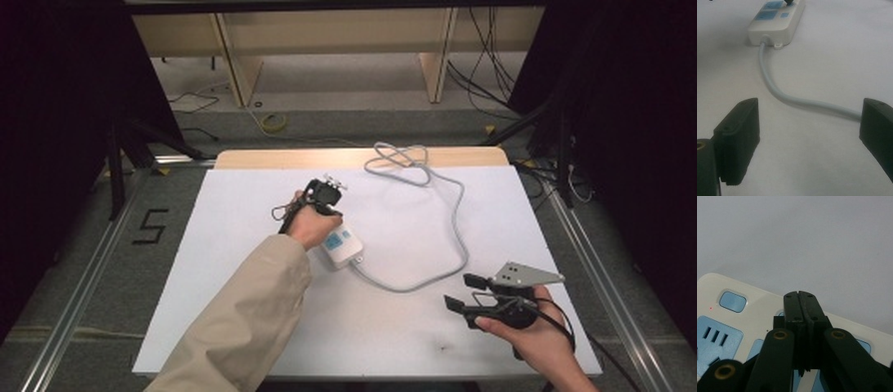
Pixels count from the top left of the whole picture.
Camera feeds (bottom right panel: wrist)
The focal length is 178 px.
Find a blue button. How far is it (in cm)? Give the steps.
Location: (732, 301)
Endpoints: (720, 297), (745, 306)
Span in the image = √((745 - 720)² + (306 - 297)²) = 27 px
True span ≈ 1.9 cm
Distance from the camera = focal length × true span / span in the image = 178 × 1.9 / 27 = 12.5 cm
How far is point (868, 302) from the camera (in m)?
0.147
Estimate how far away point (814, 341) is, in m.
0.078
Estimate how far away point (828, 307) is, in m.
0.148
